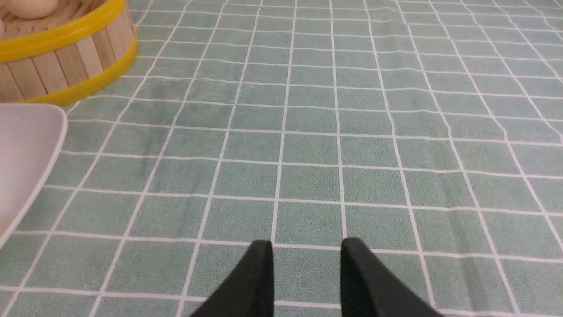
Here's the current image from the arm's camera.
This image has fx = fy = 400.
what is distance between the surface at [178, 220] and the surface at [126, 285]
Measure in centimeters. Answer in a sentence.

The vector from the surface at [178, 220] to the surface at [126, 285] has a length of 5.0 centimeters.

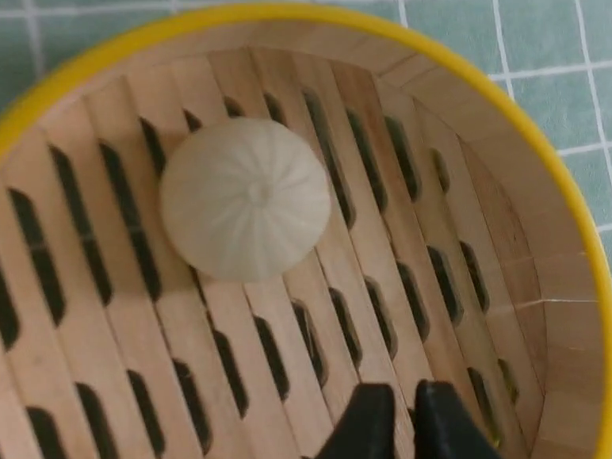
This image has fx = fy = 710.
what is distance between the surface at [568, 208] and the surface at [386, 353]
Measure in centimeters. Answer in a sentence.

The vector from the surface at [568, 208] to the surface at [386, 353] has a length of 8.4 centimeters.

